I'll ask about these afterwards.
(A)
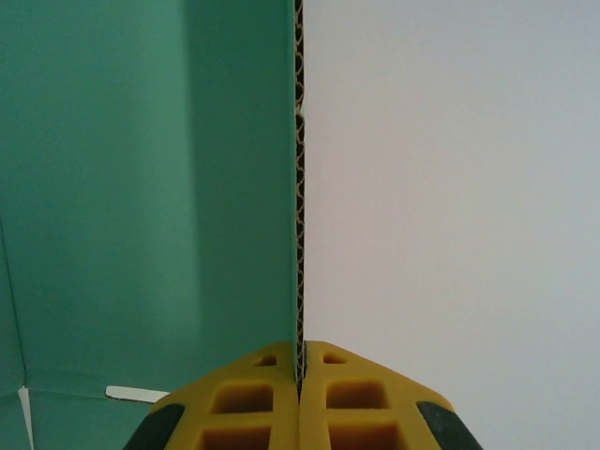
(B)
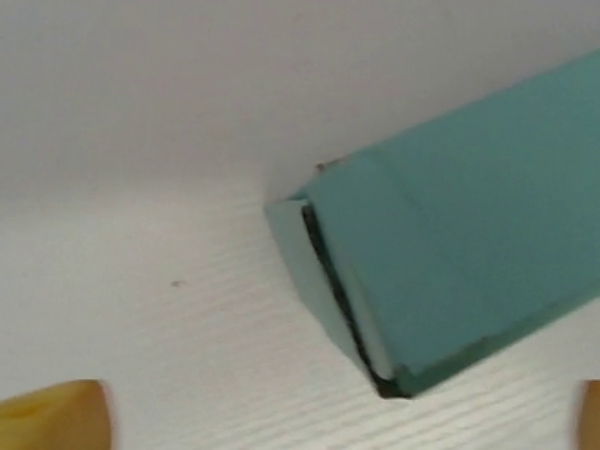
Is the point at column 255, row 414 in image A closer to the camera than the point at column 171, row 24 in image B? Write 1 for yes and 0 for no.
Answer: 1
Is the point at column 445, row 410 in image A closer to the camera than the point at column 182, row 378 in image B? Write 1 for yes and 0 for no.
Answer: 1
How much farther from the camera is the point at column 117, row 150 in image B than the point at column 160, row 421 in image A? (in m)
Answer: 0.135 m
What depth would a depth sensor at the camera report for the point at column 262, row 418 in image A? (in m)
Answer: 0.060 m
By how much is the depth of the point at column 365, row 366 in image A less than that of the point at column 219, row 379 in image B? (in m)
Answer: 0.126 m
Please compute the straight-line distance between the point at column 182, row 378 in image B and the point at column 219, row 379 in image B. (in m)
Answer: 0.012 m
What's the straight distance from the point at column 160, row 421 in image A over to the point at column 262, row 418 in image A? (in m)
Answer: 0.017 m
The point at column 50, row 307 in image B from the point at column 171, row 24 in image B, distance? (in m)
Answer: 0.101 m
